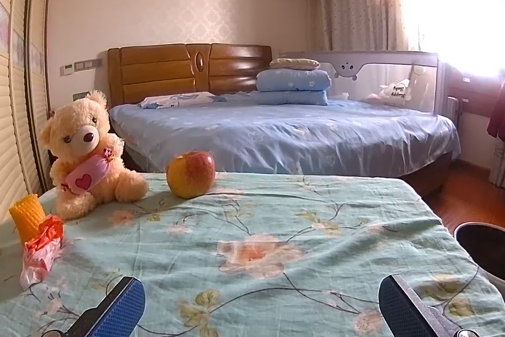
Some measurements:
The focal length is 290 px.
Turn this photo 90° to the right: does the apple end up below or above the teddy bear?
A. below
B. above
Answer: A
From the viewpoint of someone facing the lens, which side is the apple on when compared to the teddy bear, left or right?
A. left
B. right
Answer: A
